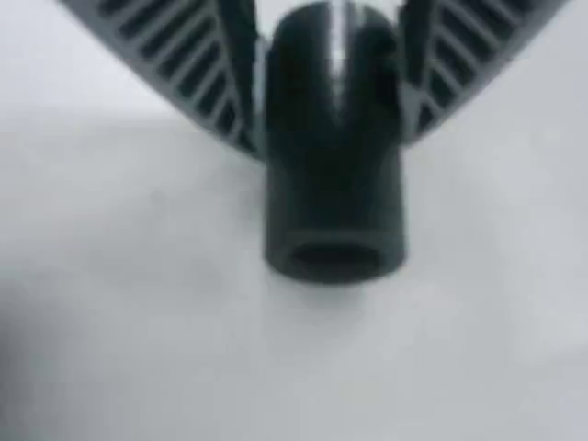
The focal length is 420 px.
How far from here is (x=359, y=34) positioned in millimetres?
120

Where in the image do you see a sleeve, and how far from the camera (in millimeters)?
(335, 193), 112 millimeters

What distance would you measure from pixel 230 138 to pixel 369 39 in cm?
5.0

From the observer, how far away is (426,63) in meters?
0.10

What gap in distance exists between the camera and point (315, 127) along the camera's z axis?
0.381 feet

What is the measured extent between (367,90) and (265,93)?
0.102ft

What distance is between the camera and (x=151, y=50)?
93 mm

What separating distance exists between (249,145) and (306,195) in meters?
0.04

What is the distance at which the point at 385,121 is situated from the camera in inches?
4.78

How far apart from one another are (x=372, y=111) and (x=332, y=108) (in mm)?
12

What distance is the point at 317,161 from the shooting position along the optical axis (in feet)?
0.38

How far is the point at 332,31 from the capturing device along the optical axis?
120 millimetres

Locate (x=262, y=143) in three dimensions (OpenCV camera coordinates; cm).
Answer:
(-0.9, -2.3, 13.5)

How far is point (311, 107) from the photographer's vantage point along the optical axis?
0.12 meters

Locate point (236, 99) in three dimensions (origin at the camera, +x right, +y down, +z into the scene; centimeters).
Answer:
(-1.5, -3.2, 11.8)
